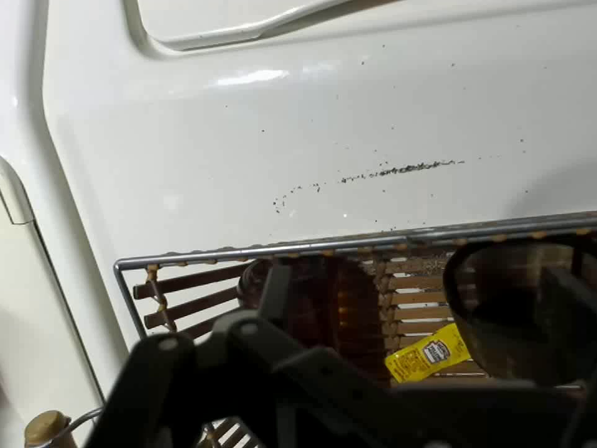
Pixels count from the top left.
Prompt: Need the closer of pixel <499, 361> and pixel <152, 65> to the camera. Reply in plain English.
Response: It's pixel <499, 361>.

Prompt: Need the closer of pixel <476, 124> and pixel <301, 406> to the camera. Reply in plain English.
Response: It's pixel <301, 406>.

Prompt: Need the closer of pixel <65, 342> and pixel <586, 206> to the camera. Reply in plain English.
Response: It's pixel <586, 206>.

